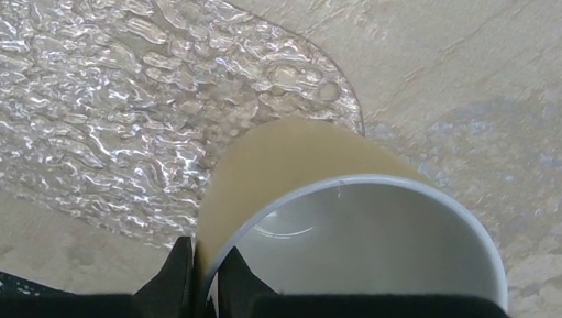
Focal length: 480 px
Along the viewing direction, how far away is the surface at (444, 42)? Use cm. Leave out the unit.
21.8

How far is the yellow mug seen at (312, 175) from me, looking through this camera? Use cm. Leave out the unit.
11.5

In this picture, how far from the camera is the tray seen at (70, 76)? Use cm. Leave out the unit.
19.1

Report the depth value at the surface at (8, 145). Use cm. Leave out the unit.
19.7

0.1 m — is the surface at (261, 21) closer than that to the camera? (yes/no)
No

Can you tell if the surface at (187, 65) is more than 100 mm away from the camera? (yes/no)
Yes

